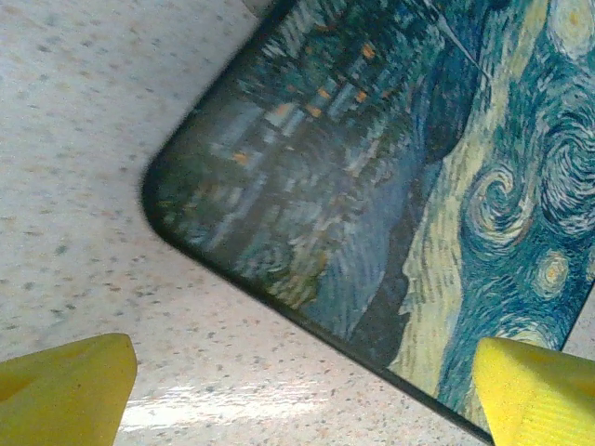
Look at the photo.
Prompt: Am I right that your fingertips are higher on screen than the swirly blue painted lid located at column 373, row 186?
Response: Nope.

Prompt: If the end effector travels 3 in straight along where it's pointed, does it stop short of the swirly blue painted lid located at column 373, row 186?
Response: nope

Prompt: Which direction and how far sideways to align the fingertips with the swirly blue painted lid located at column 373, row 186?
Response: For the swirly blue painted lid located at column 373, row 186: 0.8 in to the right.

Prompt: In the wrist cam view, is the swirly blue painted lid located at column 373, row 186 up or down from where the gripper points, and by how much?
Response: Roughly 1.3 in up.

